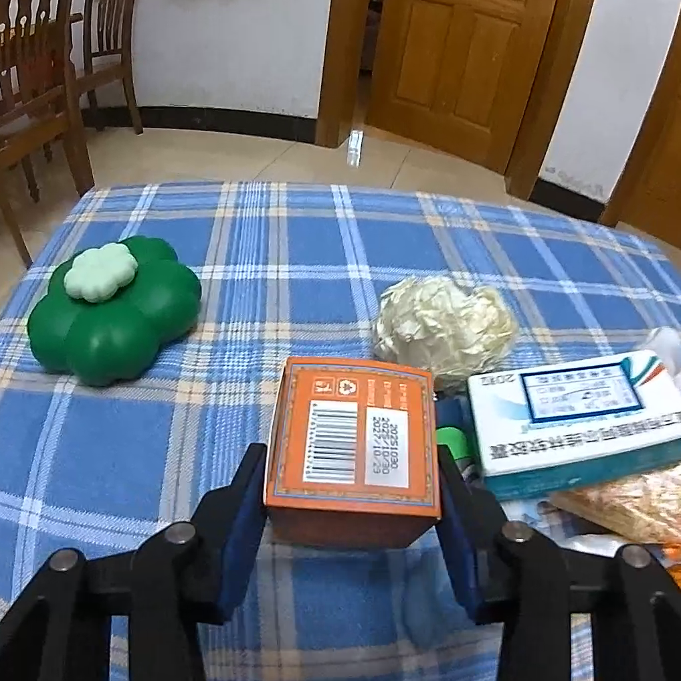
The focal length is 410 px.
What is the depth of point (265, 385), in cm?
18.3
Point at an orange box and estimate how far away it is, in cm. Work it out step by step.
Location: (351, 466)
Opposite edges: (271, 449), (435, 458)
Apparent size = sqrt((435 - 271)**2 + (458 - 449)**2) = 164 px
Real size ~ 4.1 cm
Distance from the camera = focal length * real size / apparent size = 410 * 4.1 / 164 = 10.2 cm
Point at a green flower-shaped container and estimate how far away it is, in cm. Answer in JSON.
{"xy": [102, 342], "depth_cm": 15.9}
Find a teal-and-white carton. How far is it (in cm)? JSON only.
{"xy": [604, 418], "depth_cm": 12.8}
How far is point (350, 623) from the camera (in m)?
0.121
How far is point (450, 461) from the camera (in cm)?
10.5
